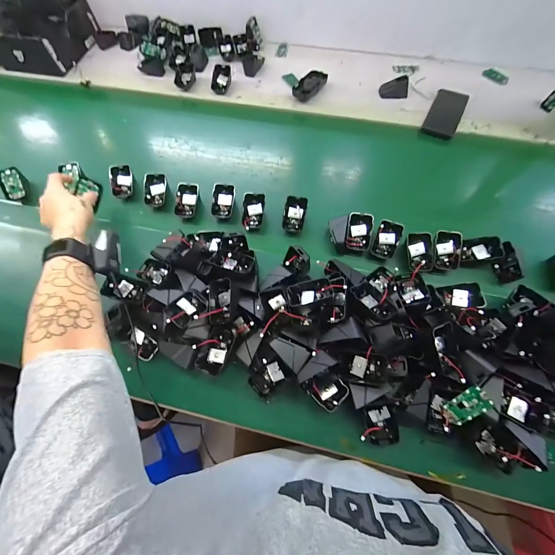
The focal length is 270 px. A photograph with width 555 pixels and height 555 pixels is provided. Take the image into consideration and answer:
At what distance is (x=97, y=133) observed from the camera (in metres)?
1.171

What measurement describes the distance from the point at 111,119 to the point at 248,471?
1.378m

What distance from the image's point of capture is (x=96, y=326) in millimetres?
320

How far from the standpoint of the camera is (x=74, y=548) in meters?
0.141

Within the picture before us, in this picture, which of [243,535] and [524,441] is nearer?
[243,535]

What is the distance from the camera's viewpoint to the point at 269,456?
0.418 meters

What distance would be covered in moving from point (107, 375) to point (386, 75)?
93.4 cm

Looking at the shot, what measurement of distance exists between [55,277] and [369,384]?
440mm

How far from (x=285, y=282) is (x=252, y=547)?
34.3 cm

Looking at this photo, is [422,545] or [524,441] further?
[524,441]

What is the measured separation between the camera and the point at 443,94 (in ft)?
2.197

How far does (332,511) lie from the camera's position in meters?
0.232

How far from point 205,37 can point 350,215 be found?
0.752 m

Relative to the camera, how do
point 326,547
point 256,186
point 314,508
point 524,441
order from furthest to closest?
point 256,186 → point 524,441 → point 314,508 → point 326,547

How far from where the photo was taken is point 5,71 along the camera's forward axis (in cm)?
80.2

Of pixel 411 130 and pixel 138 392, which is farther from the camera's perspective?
pixel 411 130

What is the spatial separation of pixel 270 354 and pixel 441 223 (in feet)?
2.481

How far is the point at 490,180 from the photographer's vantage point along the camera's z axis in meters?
0.706

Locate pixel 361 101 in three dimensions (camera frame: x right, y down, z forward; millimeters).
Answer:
(219, -461, 704)

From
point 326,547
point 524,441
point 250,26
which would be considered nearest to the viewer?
point 326,547

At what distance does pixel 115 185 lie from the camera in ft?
1.879

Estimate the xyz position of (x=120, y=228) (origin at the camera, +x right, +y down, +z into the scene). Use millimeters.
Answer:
(-360, -113, 617)

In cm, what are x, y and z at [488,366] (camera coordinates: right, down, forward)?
(28.3, 11.9, 36.1)
